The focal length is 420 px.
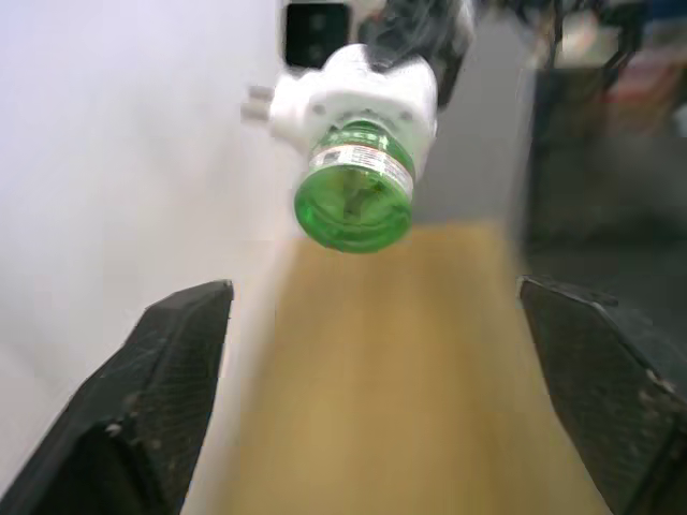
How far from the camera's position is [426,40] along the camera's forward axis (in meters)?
0.187

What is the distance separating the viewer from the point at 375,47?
0.568 feet

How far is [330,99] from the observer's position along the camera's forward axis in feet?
0.511

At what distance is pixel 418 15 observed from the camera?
0.191m

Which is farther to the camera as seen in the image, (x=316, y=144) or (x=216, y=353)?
(x=316, y=144)

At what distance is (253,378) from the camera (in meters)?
0.439

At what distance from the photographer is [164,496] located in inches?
2.53

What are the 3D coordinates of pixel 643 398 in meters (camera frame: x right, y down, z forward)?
(0.045, 0.022, 0.063)

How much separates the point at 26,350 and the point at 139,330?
22.2cm

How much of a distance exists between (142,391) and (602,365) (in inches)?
2.89

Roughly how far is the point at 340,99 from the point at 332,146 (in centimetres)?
2.3

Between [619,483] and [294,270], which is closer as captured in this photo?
[619,483]

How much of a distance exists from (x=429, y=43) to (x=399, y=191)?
0.092 meters

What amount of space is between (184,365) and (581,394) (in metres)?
0.071

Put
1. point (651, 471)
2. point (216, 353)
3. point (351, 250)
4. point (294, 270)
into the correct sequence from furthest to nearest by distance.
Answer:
point (294, 270), point (351, 250), point (216, 353), point (651, 471)

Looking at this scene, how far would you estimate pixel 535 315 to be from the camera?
0.096 metres

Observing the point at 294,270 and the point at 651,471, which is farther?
the point at 294,270

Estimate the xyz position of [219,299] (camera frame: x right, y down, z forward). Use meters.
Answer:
(-0.027, 0.010, 0.092)

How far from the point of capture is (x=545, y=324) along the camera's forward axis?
3.57 inches

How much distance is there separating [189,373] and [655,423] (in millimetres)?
73

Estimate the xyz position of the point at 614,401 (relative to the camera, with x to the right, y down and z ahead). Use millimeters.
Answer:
(44, 24, 69)

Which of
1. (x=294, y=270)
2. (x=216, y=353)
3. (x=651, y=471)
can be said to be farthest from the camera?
(x=294, y=270)

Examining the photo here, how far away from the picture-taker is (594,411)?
0.073 meters
